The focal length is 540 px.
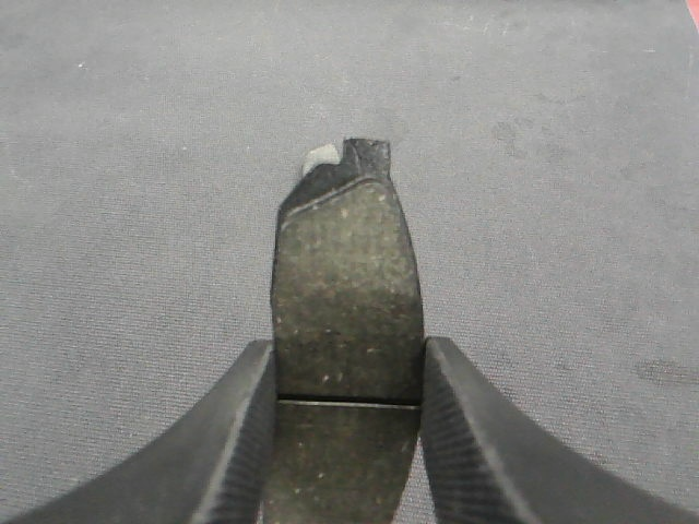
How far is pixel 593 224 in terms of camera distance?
403 millimetres

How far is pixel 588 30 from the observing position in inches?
21.80

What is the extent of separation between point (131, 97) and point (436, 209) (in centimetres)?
31.6

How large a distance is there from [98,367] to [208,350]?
0.230ft

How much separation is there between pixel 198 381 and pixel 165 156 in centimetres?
21.6

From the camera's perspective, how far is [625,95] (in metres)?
0.488

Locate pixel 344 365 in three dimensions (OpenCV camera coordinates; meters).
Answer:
(-0.001, 0.029, 0.131)

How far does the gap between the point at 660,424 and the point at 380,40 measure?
1.394ft

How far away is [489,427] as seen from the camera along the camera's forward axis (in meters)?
0.083

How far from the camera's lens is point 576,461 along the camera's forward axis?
75 mm

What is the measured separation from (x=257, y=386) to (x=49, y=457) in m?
0.291

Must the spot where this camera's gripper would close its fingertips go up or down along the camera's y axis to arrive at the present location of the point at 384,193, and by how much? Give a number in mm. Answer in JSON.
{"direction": "up", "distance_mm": 42}

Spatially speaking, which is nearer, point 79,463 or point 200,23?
point 79,463

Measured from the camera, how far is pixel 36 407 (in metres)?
0.339

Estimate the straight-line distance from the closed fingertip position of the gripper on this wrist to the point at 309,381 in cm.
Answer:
1.4

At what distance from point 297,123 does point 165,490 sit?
444 mm

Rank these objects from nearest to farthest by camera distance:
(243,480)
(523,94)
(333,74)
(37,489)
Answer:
(243,480) → (37,489) → (523,94) → (333,74)

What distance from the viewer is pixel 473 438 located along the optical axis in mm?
84

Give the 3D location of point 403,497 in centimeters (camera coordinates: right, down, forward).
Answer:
(3.0, 13.8, 29.6)

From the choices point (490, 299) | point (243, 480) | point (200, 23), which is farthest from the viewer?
point (200, 23)

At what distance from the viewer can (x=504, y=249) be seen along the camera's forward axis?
0.393m

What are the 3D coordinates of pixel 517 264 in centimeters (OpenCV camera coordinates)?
(12.0, 1.5, 38.5)

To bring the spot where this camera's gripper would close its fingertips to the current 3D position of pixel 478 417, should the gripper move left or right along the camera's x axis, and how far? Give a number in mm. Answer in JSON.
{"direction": "right", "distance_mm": 21}

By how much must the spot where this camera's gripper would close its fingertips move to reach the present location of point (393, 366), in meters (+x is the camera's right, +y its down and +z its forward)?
(0.011, 0.000, 0.012)

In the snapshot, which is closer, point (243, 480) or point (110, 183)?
point (243, 480)

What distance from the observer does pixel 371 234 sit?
13.2cm

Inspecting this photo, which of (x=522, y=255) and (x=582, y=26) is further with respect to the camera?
(x=582, y=26)
